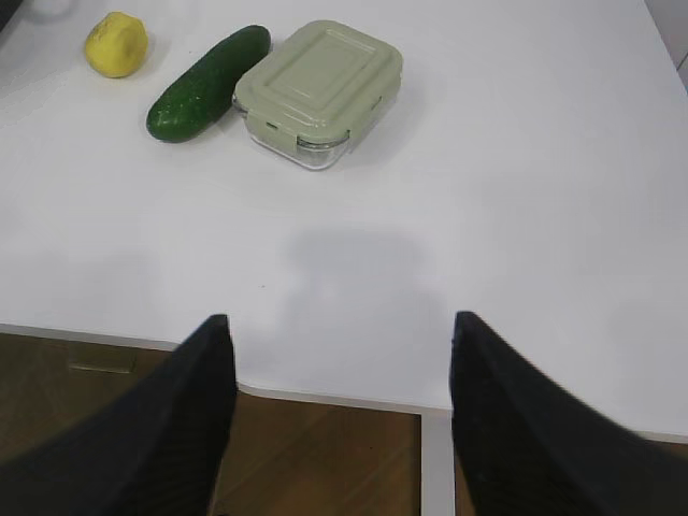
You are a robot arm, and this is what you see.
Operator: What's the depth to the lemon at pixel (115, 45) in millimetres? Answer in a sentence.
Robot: It's roughly 466 mm from the lens.
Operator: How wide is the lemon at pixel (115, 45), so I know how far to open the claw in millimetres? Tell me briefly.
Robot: 61 mm, roughly.
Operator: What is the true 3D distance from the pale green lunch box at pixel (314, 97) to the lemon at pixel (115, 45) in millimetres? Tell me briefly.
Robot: About 193 mm.
